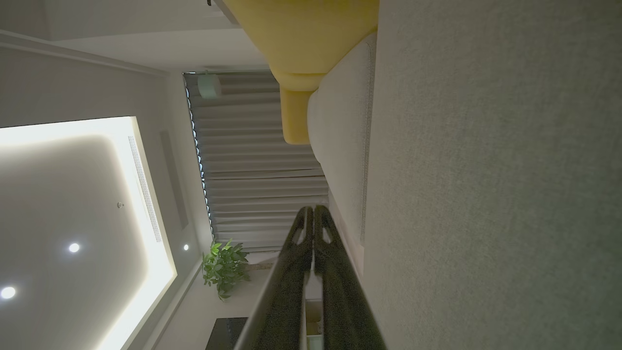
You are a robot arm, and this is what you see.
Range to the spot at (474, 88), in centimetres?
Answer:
Maybe 15.2 centimetres.
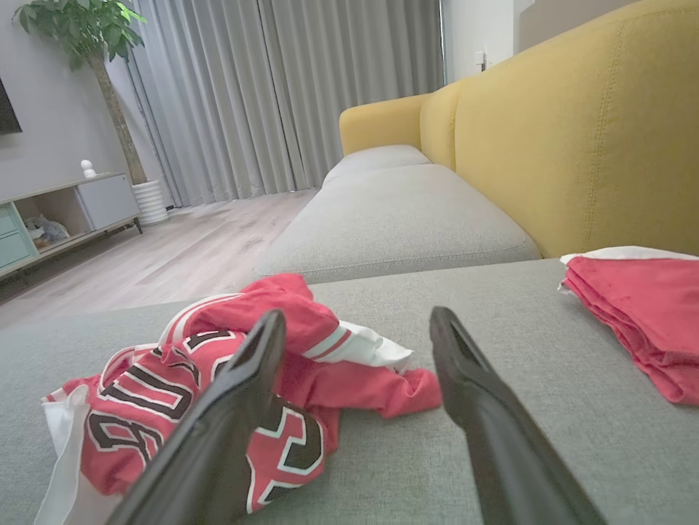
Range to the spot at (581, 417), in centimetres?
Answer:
Maybe 21.7 centimetres.
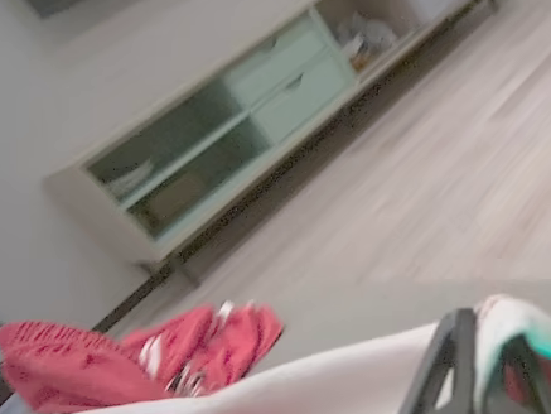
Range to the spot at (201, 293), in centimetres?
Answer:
Maybe 208.3 centimetres.
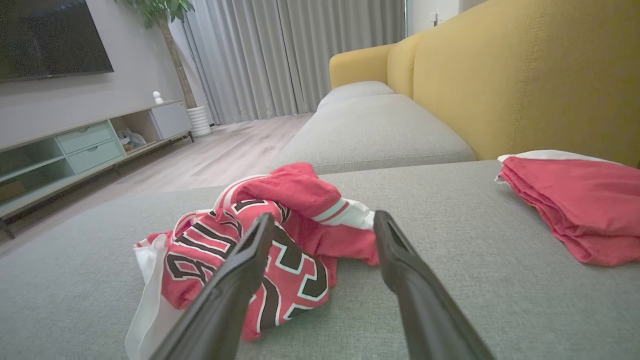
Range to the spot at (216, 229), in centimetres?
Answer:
Maybe 21.7 centimetres.
